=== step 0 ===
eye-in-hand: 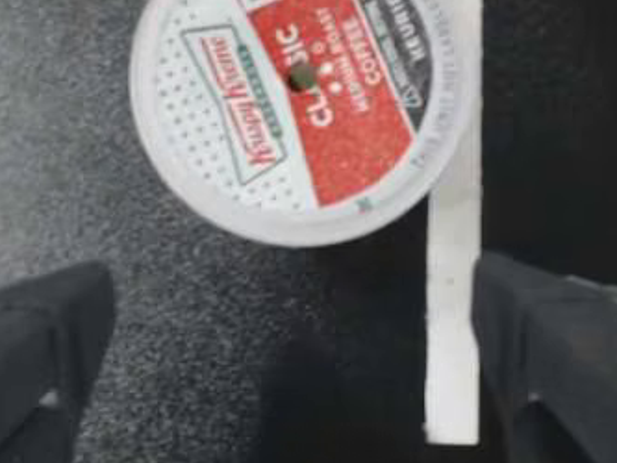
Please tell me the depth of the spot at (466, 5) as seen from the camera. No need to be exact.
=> 21 cm
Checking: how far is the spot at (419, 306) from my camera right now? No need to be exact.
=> 20 cm
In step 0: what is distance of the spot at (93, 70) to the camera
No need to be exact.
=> 21 cm
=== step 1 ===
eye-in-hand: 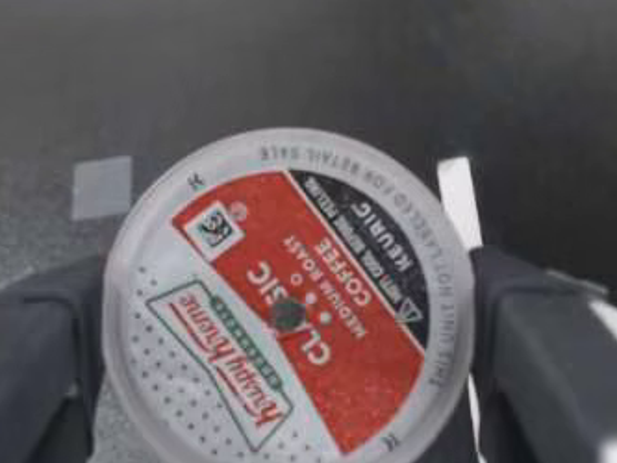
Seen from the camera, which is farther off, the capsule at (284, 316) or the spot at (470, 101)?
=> The spot at (470, 101)
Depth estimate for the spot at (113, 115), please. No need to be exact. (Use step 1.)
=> 37 cm
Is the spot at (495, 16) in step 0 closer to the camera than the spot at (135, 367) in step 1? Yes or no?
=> No
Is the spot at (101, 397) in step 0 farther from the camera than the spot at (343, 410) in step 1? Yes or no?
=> Yes
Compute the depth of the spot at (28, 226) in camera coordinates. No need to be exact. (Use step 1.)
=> 35 cm
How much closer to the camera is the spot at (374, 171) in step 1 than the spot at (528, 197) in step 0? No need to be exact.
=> 9 cm
